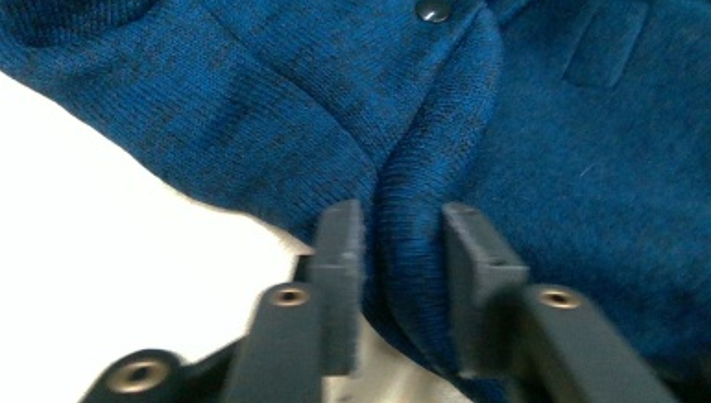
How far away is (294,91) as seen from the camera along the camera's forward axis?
10.3cm

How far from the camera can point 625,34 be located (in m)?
0.134

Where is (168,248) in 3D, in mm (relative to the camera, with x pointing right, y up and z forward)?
(-55, -14, 118)

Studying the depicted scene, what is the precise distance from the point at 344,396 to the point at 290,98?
0.080 meters

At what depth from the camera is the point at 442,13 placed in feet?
0.400

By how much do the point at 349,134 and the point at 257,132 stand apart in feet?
0.076

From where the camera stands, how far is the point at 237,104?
103mm

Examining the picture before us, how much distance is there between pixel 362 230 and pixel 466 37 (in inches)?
2.78

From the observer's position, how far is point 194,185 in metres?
0.102

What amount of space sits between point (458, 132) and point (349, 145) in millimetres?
28

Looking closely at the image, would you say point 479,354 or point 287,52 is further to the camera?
point 287,52

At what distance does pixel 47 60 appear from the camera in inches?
3.90

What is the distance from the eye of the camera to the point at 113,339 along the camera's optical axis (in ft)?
0.354

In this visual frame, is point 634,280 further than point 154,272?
No

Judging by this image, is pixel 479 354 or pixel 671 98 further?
pixel 671 98

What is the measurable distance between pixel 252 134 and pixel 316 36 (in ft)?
0.104

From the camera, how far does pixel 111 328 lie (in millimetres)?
109

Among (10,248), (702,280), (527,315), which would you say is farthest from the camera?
(10,248)

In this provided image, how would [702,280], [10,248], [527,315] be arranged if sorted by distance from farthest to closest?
1. [10,248]
2. [702,280]
3. [527,315]

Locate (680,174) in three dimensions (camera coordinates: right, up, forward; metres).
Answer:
(0.089, 0.007, 0.107)

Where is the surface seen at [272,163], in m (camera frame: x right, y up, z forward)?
(-0.020, 0.009, 0.099)

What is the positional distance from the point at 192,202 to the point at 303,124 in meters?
0.041

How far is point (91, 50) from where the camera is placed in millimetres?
99
